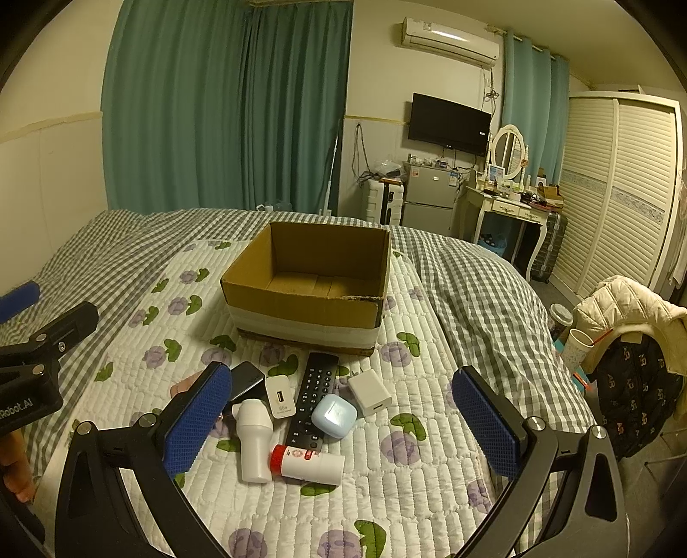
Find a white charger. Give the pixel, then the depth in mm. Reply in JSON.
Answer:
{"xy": [280, 395], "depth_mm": 295}

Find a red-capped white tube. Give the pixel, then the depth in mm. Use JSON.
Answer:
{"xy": [307, 464], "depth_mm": 223}

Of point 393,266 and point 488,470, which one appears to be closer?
point 488,470

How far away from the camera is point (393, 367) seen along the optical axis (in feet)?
1.159

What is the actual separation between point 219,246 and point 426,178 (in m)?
1.687

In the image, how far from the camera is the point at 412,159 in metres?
1.923

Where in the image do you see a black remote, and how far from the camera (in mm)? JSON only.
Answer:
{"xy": [314, 397], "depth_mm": 314}

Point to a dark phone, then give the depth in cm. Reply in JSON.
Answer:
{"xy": [247, 380], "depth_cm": 30.5}

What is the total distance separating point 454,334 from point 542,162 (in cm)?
262.0

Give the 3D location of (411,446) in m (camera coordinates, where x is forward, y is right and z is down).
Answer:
(0.256, 0.077, 0.181)

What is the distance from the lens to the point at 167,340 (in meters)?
0.342

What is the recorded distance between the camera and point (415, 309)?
453 millimetres

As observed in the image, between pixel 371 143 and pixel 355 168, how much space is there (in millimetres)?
273

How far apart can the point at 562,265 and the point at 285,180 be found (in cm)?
273.6

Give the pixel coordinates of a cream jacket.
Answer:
(623, 309)

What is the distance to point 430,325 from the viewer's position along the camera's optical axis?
1.371 feet

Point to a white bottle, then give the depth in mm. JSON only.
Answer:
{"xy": [254, 442], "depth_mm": 241}

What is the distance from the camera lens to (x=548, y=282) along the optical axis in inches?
80.13

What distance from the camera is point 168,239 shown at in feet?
1.864

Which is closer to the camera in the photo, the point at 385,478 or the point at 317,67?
the point at 385,478

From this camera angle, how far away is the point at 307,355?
1.253 feet

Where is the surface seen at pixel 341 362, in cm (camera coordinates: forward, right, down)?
(37.0, -0.3, 10.7)

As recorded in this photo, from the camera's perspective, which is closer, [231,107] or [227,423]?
[227,423]
